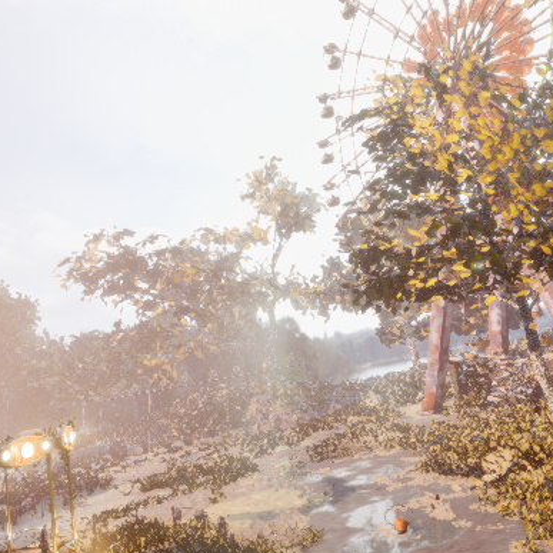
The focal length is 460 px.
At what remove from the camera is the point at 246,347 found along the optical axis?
61.8 meters

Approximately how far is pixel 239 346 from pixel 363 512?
44.1 meters

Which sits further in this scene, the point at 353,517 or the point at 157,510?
the point at 157,510

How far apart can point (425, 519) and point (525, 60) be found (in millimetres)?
34067

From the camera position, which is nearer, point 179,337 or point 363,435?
point 363,435

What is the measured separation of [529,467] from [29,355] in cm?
8100

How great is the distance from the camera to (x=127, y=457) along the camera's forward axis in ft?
159

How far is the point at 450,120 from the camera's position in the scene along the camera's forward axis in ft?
68.5

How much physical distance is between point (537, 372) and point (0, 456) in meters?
20.3

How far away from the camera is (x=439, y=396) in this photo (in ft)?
123

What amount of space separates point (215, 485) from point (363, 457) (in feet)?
30.5

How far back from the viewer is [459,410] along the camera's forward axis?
108 ft

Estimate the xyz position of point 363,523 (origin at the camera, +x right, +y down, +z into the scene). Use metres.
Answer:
(3.30, 9.31, 16.87)

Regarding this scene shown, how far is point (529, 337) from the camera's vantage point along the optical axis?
20172mm

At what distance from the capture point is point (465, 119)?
3550 centimetres

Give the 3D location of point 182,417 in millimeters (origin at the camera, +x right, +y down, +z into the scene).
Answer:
(-11682, 17809, 57160)

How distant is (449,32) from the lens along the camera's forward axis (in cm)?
3857

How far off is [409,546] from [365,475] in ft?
32.1

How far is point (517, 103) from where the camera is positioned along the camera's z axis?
1862 centimetres

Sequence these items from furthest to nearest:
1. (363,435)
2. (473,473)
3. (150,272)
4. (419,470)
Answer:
(150,272)
(363,435)
(419,470)
(473,473)

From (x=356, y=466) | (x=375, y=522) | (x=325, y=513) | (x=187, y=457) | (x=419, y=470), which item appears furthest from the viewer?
(x=187, y=457)

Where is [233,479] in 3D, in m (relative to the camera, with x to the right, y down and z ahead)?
(-2.39, 11.62, 25.89)
